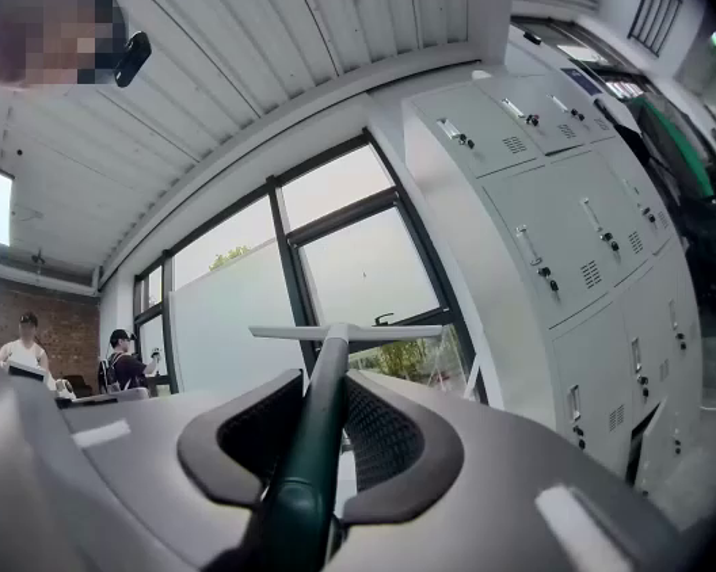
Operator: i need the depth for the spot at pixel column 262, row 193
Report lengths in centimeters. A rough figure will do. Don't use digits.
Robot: One hundred sixty-one centimetres
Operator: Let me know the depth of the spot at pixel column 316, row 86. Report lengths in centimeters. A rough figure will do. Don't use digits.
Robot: One hundred seventeen centimetres
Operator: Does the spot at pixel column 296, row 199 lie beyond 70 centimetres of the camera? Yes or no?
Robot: Yes
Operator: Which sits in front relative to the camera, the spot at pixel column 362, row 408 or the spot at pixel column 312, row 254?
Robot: The spot at pixel column 362, row 408
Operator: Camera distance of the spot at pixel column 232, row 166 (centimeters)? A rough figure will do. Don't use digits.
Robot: One hundred thirty-six centimetres
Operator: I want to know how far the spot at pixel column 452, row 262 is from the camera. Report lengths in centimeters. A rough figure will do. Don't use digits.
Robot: Ninety-six centimetres
